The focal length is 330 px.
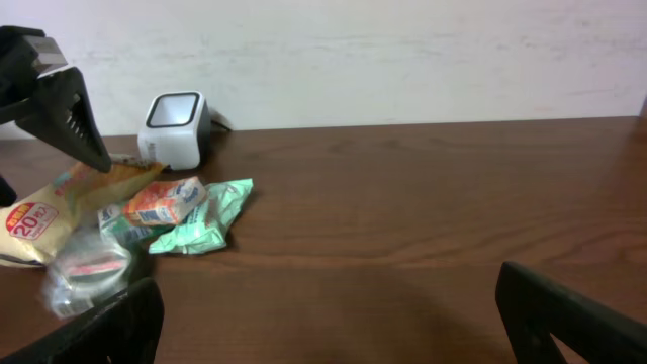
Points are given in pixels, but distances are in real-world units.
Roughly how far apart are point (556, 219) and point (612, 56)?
0.37m

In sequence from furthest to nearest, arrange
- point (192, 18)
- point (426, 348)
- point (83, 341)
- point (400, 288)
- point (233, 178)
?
point (192, 18) → point (233, 178) → point (400, 288) → point (426, 348) → point (83, 341)

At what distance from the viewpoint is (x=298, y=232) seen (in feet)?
1.21

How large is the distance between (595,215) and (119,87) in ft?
2.41

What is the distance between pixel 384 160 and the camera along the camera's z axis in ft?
1.64

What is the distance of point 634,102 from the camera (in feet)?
1.90

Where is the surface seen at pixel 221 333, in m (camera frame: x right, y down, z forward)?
(-0.081, 0.125, 0.267)

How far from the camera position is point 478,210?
386 millimetres

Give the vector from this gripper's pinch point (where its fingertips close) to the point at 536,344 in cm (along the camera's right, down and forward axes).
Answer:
(5.4, 0.6, -1.4)

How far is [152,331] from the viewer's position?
0.291 feet

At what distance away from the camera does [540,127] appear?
0.57 m

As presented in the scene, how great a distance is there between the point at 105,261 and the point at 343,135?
0.40 m

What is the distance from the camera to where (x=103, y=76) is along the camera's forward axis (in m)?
0.57

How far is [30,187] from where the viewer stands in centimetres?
48.2

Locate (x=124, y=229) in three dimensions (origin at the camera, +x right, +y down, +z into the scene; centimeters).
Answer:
(-20.8, 5.1, 34.6)

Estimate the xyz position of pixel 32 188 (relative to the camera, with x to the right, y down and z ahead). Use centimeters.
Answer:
(-42.4, 1.2, 47.9)

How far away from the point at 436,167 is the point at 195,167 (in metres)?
0.36

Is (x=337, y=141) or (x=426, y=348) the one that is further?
(x=337, y=141)

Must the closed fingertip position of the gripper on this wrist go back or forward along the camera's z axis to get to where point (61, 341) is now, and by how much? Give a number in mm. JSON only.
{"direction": "back", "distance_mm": 33}

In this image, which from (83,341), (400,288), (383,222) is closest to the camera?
(83,341)

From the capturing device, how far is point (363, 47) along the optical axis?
53.6 cm

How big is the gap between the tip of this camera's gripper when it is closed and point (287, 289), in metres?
0.22

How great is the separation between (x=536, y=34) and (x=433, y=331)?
1.683 feet

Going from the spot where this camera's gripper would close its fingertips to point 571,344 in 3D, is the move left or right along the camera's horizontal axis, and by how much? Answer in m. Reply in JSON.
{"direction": "right", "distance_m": 0.052}

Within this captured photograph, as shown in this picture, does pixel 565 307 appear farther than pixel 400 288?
No

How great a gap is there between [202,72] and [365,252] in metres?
0.43
